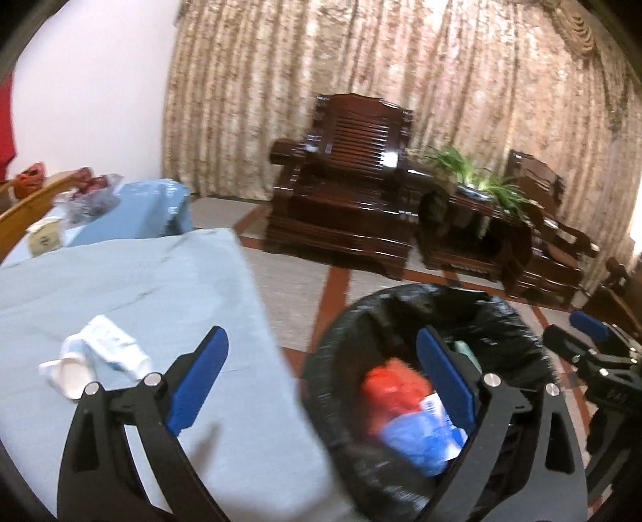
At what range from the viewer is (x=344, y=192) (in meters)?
1.38

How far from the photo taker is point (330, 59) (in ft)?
4.61

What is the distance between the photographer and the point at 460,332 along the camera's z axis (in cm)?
33.4

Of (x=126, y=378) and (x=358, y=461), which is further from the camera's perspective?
(x=126, y=378)

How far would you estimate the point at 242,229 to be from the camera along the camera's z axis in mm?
1608

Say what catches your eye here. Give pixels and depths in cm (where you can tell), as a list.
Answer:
- white scrap [66,372]
- blue-clothed table [120,281]: 29.5 cm
- crumpled white packet [110,349]

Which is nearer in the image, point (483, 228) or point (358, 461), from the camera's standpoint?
point (358, 461)

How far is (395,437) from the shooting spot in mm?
205

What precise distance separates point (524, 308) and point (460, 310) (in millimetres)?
1461

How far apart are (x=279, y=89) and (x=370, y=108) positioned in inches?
30.86

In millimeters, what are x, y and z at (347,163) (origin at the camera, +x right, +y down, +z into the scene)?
(170, -708, 1633)

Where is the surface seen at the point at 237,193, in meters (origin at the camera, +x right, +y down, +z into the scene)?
(-0.791, -0.648, 2.122)

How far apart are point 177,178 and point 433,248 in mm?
2362

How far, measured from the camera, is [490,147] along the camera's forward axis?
150.8 centimetres

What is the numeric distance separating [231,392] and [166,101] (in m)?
2.70

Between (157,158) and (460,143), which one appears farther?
(157,158)

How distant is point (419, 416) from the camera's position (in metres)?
0.22

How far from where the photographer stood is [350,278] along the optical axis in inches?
50.36
